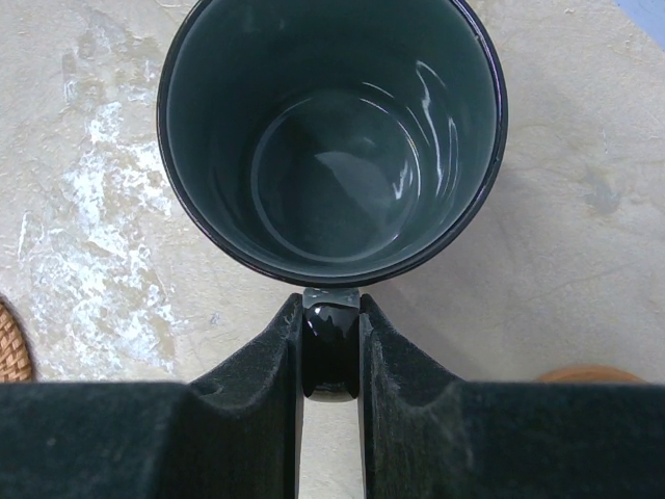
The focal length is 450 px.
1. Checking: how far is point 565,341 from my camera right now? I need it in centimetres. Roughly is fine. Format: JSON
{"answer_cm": 20}
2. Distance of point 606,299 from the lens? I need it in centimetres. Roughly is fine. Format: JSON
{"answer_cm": 20}
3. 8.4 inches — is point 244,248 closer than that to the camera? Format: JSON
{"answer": true}
